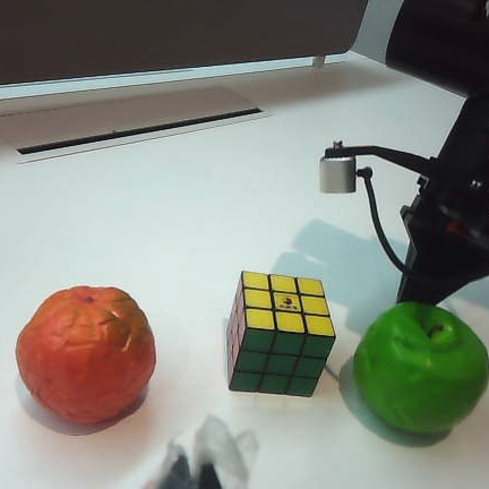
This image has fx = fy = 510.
If this image were mirrored top-to-bottom, would the fruit at 85,348 then be to the right or left of the cube at 281,331?
Answer: Left
Of the fruit at 85,348 and the cube at 281,331, how many sit further right in the photo than the cube at 281,331: none or one?
Answer: None
